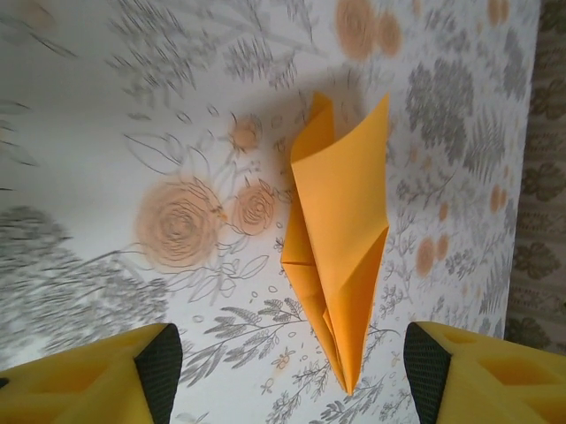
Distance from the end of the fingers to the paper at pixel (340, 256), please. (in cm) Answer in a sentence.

Distance from the claw tips to the paper is estimated at 12 cm.

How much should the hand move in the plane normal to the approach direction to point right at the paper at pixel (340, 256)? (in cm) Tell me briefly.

Move 3 cm right and 4 cm down.

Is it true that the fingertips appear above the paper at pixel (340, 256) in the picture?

No.

